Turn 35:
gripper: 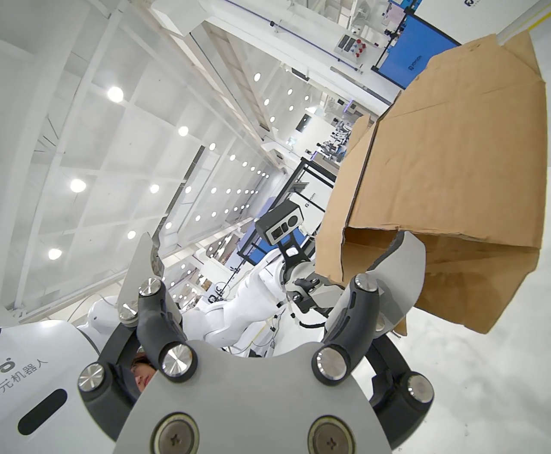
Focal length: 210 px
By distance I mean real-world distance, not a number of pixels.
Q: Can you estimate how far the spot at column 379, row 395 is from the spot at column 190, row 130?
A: Best guess: 5.10 metres.
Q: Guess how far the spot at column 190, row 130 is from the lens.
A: Around 4.46 metres.
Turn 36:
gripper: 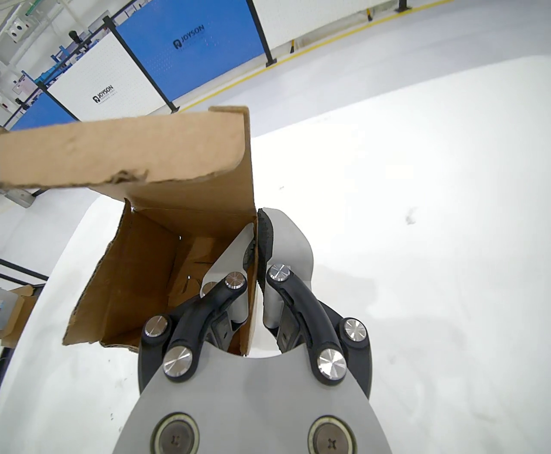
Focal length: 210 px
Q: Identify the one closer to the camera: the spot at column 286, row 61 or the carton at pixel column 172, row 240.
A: The carton at pixel column 172, row 240, by the look of it.
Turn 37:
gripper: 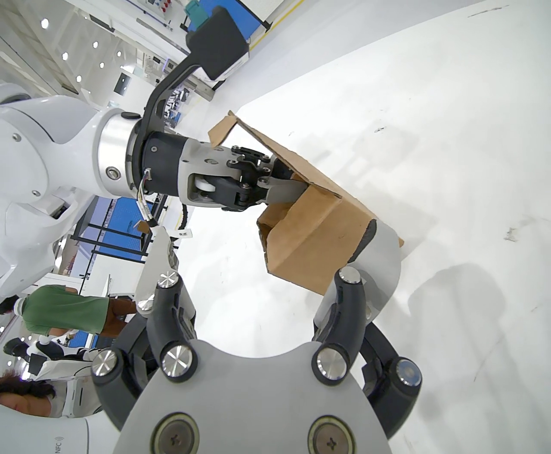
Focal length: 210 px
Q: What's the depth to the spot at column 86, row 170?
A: Somewhere near 0.16 metres.
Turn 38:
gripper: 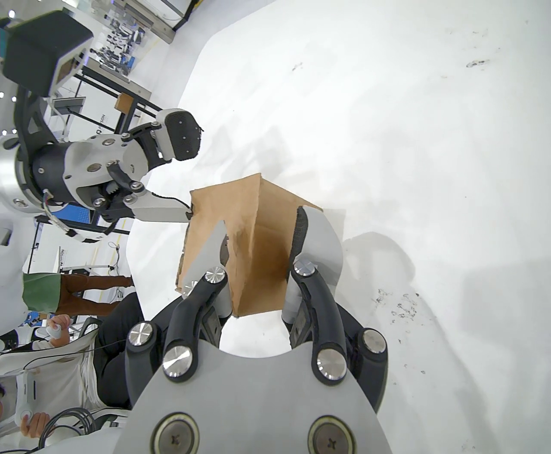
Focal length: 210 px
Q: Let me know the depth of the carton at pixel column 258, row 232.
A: Close to 0.11 metres.
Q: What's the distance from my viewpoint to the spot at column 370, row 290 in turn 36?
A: Approximately 0.19 metres.
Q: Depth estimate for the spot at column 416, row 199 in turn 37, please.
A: Somewhere near 0.17 metres.
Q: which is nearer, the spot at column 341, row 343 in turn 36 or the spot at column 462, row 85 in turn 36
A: The spot at column 341, row 343 in turn 36, it seems.
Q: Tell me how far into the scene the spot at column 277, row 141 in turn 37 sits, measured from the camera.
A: Close to 0.40 metres.
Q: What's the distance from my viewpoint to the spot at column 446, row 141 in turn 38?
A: Its depth is about 0.12 metres.
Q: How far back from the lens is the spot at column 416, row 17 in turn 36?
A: Around 1.78 metres.
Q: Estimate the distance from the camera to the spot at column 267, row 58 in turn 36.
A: About 2.32 metres.
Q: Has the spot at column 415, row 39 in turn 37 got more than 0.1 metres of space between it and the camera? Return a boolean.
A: true
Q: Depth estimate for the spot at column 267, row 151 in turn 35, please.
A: It's roughly 6.35 metres from the lens.
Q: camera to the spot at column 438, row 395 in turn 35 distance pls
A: 0.23 metres from the camera.
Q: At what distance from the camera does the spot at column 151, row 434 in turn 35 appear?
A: It's roughly 0.04 metres from the lens.
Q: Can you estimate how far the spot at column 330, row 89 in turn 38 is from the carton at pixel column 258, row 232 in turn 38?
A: It comes to 0.17 metres.
